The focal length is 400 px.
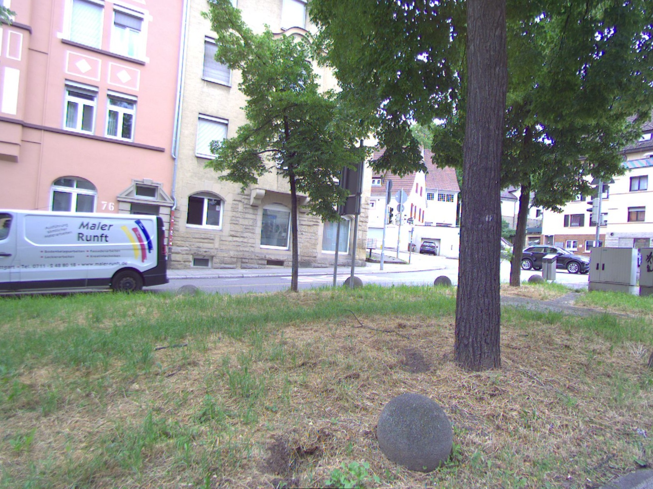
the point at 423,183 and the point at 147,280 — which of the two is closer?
the point at 147,280

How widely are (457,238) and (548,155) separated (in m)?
7.57

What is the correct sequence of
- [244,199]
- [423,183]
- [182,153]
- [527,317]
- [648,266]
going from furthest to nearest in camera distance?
[423,183], [244,199], [182,153], [648,266], [527,317]

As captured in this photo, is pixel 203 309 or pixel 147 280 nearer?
pixel 203 309

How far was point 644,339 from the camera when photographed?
18.4 ft

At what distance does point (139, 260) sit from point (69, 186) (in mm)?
8160

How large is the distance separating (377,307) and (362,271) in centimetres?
1154

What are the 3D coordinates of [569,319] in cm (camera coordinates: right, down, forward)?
(373, 111, 621)

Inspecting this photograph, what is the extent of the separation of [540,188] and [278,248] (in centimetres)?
1188

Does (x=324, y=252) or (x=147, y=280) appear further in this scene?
(x=324, y=252)

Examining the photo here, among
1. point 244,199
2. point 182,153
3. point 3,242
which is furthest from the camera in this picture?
point 244,199

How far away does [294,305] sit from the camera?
6602mm

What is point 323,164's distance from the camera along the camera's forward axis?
25.0 feet

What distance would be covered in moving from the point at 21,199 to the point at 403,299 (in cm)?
1422

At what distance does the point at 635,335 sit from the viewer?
5756 millimetres

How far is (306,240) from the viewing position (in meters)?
19.9

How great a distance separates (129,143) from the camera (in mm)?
15911

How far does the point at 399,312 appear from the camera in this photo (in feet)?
20.2

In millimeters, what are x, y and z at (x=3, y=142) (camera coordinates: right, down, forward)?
(-11128, -3400, 13759)

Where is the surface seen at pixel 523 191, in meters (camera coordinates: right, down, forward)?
(5.83, -1.51, 11.94)

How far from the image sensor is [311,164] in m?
7.37

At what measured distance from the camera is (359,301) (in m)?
7.14

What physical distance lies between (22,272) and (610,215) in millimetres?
50609
